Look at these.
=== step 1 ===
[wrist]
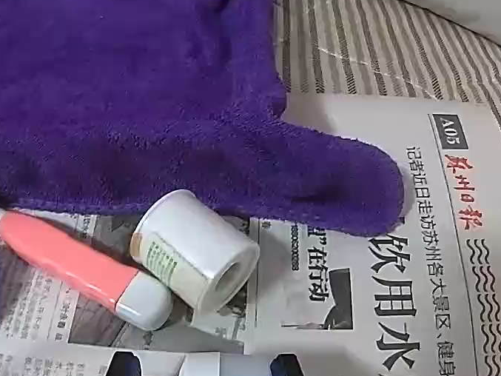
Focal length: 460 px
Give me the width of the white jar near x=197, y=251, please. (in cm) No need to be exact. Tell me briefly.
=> I'd say 3 cm.
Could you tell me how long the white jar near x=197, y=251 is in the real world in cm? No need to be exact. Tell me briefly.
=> About 4 cm.
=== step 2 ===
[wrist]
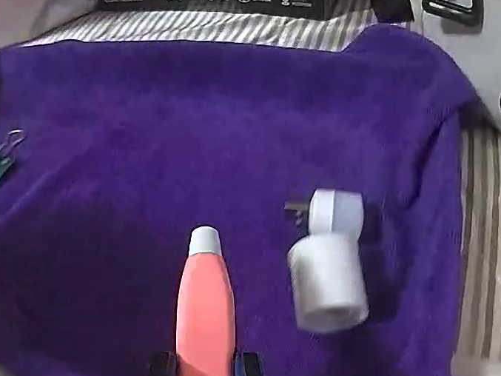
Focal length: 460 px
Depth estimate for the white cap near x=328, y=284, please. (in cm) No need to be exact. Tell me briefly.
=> That's 17 cm.
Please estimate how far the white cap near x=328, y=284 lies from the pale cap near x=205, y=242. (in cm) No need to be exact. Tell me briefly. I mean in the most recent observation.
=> approx 6 cm
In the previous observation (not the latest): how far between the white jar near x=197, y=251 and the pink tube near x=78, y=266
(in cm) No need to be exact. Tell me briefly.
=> Estimated: 5 cm.
